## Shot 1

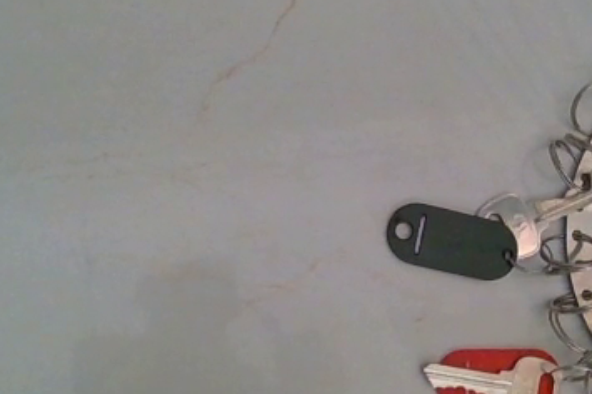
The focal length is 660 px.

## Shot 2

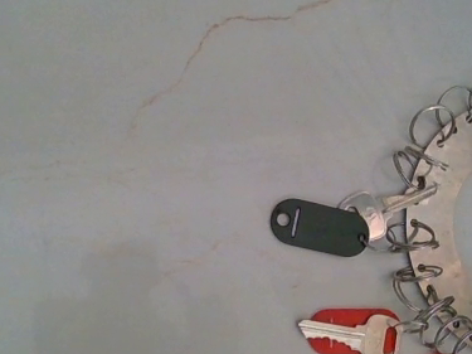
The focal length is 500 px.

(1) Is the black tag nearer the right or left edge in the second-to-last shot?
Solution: Right.
